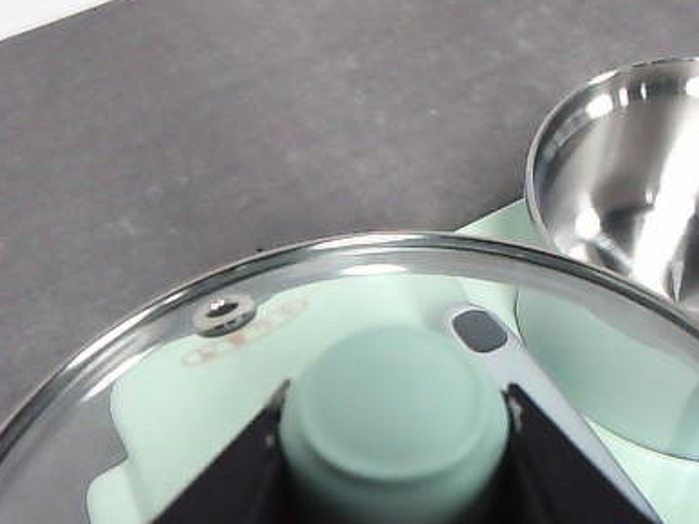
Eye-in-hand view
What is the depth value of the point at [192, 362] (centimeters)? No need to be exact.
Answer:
17cm
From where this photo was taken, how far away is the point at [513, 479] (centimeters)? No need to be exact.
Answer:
10cm
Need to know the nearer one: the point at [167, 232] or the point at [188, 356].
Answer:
the point at [188, 356]
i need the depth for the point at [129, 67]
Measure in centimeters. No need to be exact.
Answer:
61cm
